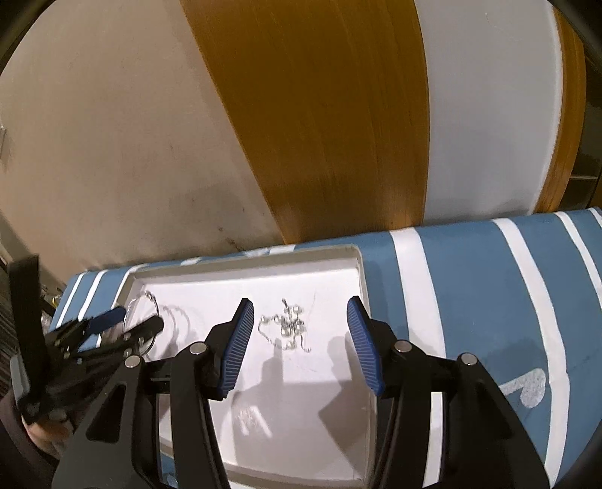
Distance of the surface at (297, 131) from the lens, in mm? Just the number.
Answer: 182
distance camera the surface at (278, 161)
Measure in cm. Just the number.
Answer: 20.7
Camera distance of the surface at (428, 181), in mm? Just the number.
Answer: 212
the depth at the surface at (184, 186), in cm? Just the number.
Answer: 25.7
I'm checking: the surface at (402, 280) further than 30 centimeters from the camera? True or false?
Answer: false
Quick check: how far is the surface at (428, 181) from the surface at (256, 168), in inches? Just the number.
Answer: 7.0
